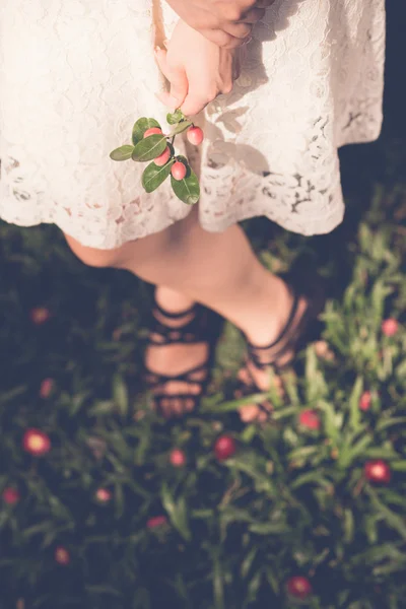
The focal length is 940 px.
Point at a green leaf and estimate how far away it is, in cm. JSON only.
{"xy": [176, 512], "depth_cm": 134.6}
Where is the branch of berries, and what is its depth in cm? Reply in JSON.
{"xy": [163, 155], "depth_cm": 91.8}
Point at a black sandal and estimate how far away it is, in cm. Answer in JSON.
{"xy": [283, 340], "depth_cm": 141.3}
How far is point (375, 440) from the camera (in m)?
1.377
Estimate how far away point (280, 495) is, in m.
1.348
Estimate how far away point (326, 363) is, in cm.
145.7
